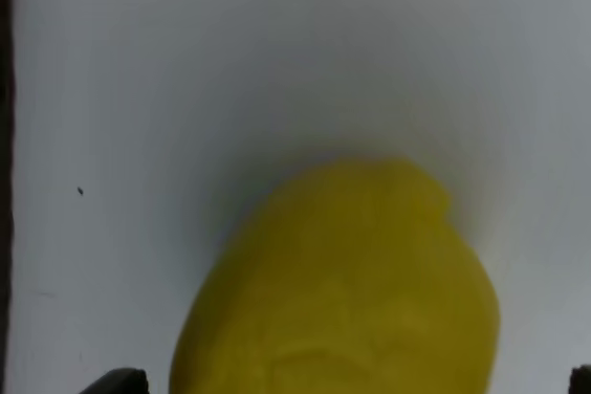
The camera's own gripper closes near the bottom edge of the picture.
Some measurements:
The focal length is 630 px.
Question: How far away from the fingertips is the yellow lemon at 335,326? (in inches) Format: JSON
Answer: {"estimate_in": 0.5}

